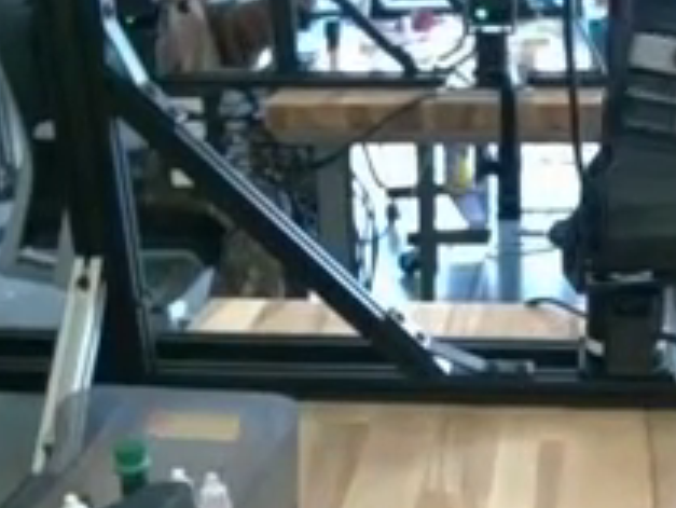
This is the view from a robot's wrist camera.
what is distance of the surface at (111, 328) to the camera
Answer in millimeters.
764 millimetres
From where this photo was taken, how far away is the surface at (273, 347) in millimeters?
813 millimetres
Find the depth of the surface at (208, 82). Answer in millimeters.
1924 millimetres
